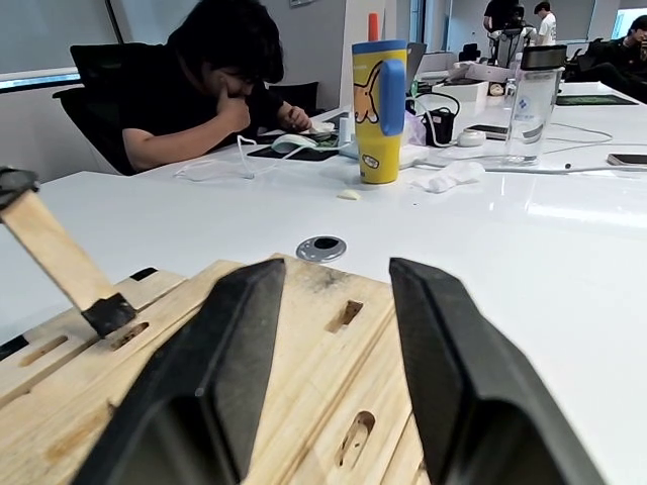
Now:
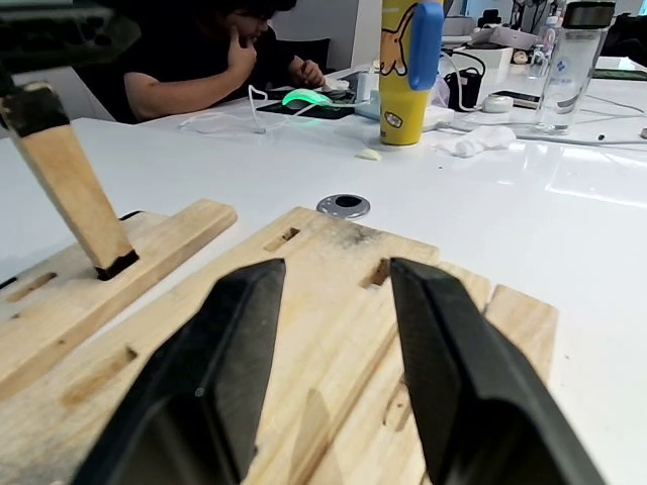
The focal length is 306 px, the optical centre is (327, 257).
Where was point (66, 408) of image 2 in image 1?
[49, 462]
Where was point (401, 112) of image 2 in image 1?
[377, 155]
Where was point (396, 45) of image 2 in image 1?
[367, 98]
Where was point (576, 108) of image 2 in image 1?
[543, 138]
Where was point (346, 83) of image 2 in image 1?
[331, 125]
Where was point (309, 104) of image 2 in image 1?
[297, 147]
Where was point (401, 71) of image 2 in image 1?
[373, 119]
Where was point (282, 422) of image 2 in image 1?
hidden
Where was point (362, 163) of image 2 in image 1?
[342, 203]
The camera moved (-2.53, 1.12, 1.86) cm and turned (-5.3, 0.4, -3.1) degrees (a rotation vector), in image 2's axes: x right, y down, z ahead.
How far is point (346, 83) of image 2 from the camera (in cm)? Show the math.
In image 1: (331, 125)
Lens distortion: small
With the camera's turn undone = (331, 125) rotated by (5.3, -0.4, 3.1) degrees = (337, 90)
Parallax in x = 337 - 346 = -9 px, too small to triangulate
Depth by eye ≈ 93.0 cm
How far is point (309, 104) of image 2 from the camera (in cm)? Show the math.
In image 1: (297, 147)
Lens distortion: small
With the camera's turn undone = (297, 147) rotated by (5.3, -0.4, 3.1) degrees = (301, 112)
Parallax in x = 301 - 309 = -8 px, too small to triangulate
Depth by eye ≈ 74.1 cm
